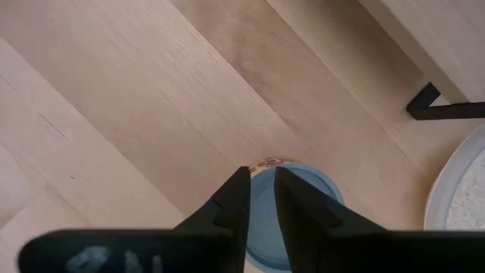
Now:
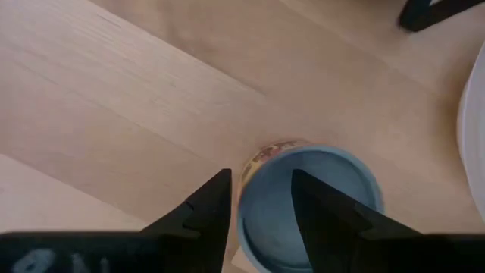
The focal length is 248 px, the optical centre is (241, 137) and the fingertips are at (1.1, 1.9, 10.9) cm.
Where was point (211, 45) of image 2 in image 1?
[266, 80]
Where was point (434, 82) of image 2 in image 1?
[419, 160]
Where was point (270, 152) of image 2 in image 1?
[273, 163]
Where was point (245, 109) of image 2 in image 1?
[269, 131]
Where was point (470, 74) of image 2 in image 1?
[445, 164]
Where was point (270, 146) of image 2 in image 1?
[274, 159]
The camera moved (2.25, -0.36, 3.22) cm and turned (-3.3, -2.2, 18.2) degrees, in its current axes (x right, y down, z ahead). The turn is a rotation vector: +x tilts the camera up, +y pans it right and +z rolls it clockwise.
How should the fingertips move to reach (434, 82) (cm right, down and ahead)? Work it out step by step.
In image 1: (419, 160)
Lens distortion: small
Without the rotation = (419, 160) rotated by (3.3, 2.2, -18.2) degrees = (430, 86)
Disparity in x = 430 - 434 = -4 px, too small to triangulate
Depth ≈ 13.6 cm
Right of the camera ≈ 10.8 cm
Down from the camera ≈ -3.1 cm
From the fingertips = (right, down, depth) - fingertips = (10.8, -3.1, 13.6) - (1.1, 1.9, 10.9) = (9.7, -5.0, 2.7) cm
Would the fingertips close on that exact spot? no
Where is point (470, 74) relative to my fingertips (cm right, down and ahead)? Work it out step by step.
In image 1: (445, 164)
Lens distortion: small
Without the rotation = (445, 164) rotated by (3.3, 2.2, -18.2) degrees = (458, 82)
Disparity in x = 458 - 470 = -12 px
Pixels from centre = 458 - 241 = 217 px
Depth = (focal length · move right - pixels from centre · move ahead) / disparity = (248 · 2.25 - 217 · 3.22) / (-12) = (558 - 698.74) / (-12) = -140.74 / (-12) = 11.7 cm
Right of the camera ≈ 11.0 cm
Down from the camera ≈ -3.0 cm
From the fingertips = (right, down, depth) - fingertips = (11.0, -3.0, 11.7) - (1.1, 1.9, 10.9) = (9.9, -4.9, 0.8) cm
Would the fingertips close on that exact spot? no
